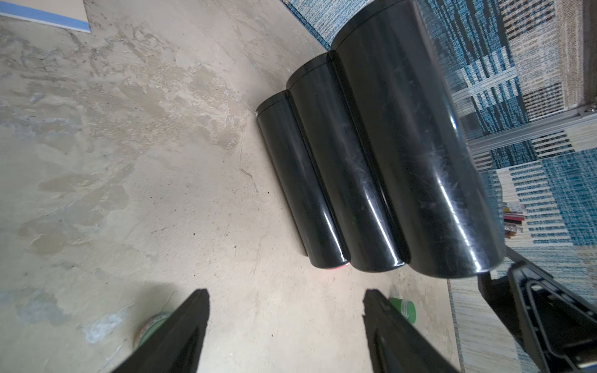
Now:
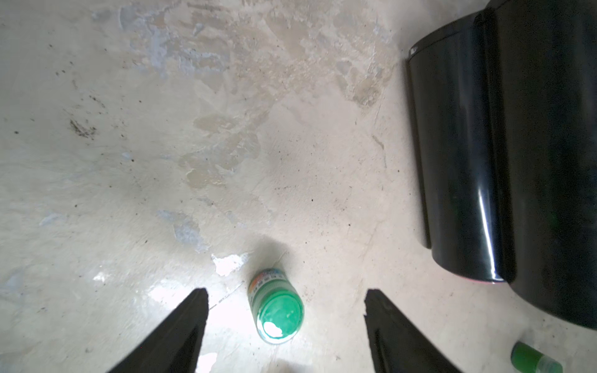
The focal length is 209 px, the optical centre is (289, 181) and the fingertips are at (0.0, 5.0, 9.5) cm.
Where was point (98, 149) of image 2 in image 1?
out of view
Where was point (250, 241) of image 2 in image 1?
[129, 293]
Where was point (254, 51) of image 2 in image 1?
[110, 113]
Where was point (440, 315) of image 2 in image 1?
[329, 299]
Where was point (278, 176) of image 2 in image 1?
[153, 220]
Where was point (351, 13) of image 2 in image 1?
[202, 81]
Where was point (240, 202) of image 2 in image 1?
[110, 256]
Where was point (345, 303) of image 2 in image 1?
[246, 320]
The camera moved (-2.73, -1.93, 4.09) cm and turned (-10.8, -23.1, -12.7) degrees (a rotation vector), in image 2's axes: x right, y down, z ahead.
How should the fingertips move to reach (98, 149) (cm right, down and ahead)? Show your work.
Match in image 1: out of view, so can't triangulate
Estimated depth: about 12.6 cm
Right of the camera = (x - centre x) * depth / focal length = (98 - 289) * 12.6 / 209 = -11.5 cm
Down from the camera = (y - centre y) * depth / focal length = (149 - 181) * 12.6 / 209 = -1.9 cm
From the fingertips = (right, down, depth) - fingertips = (-11.5, -1.9, 12.6) - (0.0, 5.0, 9.5) = (-11.5, -6.9, 3.1) cm
Between the fingers? no
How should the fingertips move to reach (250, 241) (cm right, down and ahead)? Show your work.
Match in image 1: (129, 293)
Lens distortion: small, but non-square pixels can throw off triangulation
Estimated depth: about 15.8 cm
Right of the camera: about -2.9 cm
Down from the camera: about 4.3 cm
From the fingertips = (right, down, depth) - fingertips = (-2.9, 4.3, 15.8) - (0.0, 5.0, 9.5) = (-2.9, -0.7, 6.3) cm
Between the fingers? no
